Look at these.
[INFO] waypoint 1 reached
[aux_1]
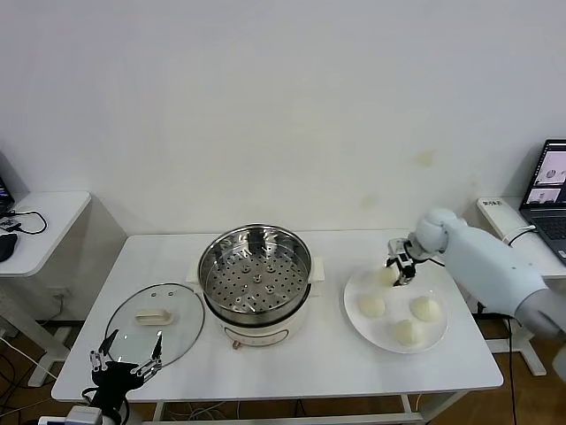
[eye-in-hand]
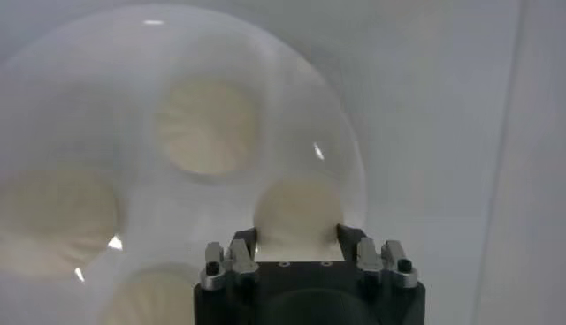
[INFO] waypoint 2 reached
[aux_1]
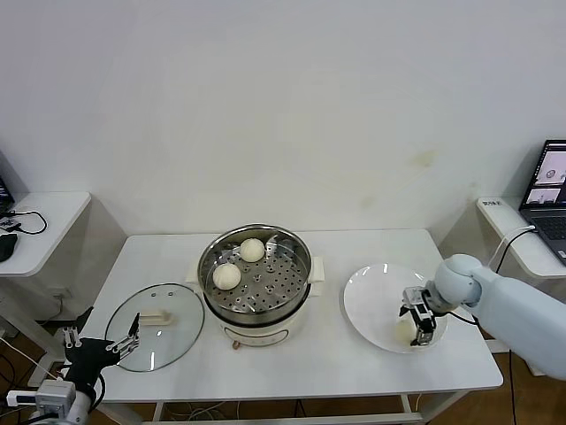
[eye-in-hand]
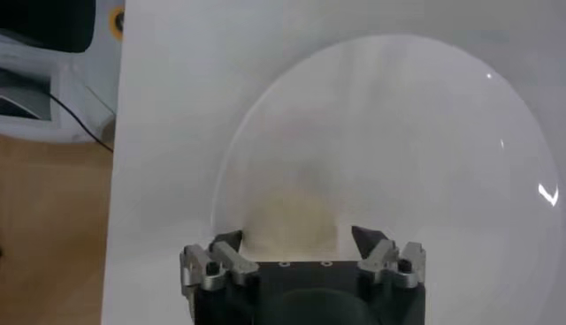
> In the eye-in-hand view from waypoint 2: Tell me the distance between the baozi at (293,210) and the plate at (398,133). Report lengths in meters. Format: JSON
{"answer_m": 0.114}
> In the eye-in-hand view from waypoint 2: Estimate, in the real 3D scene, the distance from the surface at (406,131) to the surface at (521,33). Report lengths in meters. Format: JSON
{"answer_m": 0.155}
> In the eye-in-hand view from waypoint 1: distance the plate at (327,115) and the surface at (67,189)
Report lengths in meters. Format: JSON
{"answer_m": 0.210}
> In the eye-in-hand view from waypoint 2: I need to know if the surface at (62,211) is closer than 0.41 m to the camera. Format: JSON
{"answer": false}
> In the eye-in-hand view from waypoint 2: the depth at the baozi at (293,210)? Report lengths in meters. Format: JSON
{"answer_m": 0.247}
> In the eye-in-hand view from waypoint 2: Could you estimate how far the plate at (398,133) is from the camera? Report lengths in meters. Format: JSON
{"answer_m": 0.257}
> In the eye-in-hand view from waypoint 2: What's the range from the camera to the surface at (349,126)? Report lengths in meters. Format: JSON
{"answer_m": 0.251}
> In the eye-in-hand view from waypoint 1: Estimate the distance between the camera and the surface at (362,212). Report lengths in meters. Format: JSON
{"answer_m": 0.278}
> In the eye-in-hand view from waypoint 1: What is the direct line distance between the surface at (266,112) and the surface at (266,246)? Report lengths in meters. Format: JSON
{"answer_m": 0.109}
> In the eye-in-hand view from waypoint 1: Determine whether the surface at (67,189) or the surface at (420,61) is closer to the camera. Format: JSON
{"answer": "surface at (67,189)"}
